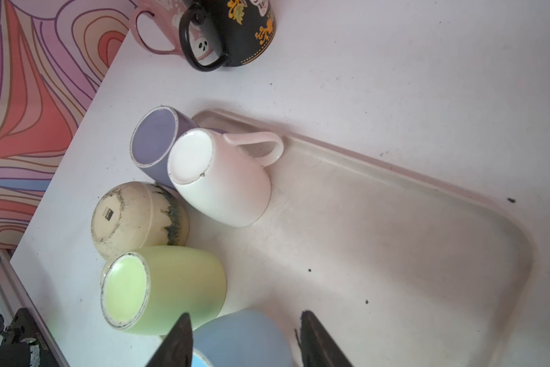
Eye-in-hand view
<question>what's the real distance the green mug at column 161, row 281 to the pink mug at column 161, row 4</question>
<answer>around 346 mm</answer>
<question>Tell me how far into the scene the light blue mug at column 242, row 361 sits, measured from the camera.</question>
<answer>around 161 mm</answer>
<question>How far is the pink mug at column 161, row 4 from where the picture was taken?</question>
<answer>around 320 mm</answer>
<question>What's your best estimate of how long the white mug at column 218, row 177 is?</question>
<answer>around 111 mm</answer>
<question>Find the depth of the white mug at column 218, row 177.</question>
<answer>around 195 mm</answer>
